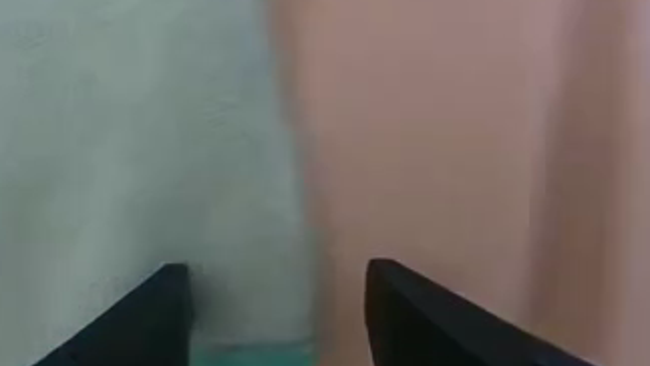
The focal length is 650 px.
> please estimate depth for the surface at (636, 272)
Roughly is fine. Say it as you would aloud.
twelve centimetres
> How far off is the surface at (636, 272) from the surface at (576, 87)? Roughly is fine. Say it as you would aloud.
three centimetres
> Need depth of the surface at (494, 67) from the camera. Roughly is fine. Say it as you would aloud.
twelve centimetres
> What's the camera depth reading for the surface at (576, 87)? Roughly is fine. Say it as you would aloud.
twelve centimetres
